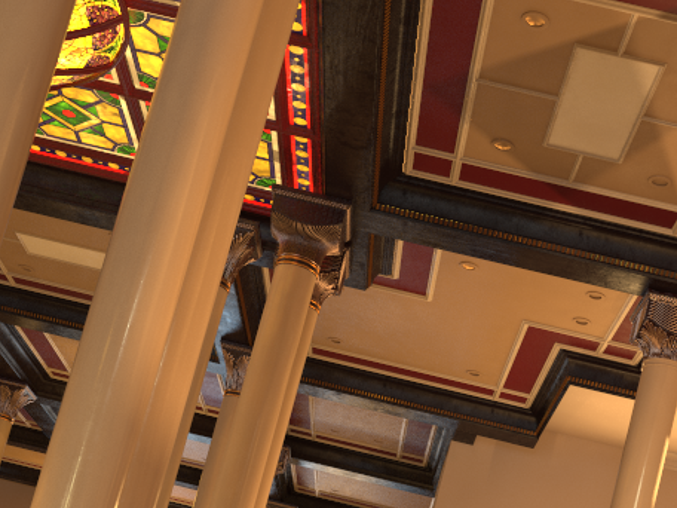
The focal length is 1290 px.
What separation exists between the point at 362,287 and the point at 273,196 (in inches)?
73.8

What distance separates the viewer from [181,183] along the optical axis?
583cm

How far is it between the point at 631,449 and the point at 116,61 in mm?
5044

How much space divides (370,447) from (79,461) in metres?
13.8

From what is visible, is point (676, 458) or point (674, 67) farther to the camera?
point (676, 458)

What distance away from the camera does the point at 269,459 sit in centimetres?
1109

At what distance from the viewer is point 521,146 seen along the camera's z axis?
10.1 meters

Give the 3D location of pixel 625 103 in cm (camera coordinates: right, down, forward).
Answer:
(190, -97, 922)

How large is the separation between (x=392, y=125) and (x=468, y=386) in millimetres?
5819

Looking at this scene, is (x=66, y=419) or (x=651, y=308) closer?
(x=66, y=419)

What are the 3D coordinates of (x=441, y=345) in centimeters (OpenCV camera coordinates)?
(111, 97, 1426)

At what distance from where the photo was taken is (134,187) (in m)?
5.83

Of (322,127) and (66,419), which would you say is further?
(322,127)

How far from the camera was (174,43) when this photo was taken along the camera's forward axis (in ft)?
20.0

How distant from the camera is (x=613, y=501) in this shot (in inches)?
414

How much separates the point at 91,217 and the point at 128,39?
3.04m

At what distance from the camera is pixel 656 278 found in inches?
423

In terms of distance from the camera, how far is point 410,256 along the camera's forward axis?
12350 millimetres

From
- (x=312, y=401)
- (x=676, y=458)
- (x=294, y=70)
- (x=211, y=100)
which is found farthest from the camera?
(x=312, y=401)

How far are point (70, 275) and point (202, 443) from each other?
21.7 feet

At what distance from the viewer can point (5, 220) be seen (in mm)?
5919

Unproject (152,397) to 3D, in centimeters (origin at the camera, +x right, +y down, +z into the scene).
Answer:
(-90, 68, 629)

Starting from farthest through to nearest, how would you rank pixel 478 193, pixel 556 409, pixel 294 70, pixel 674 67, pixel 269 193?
pixel 556 409 > pixel 269 193 > pixel 478 193 > pixel 294 70 > pixel 674 67
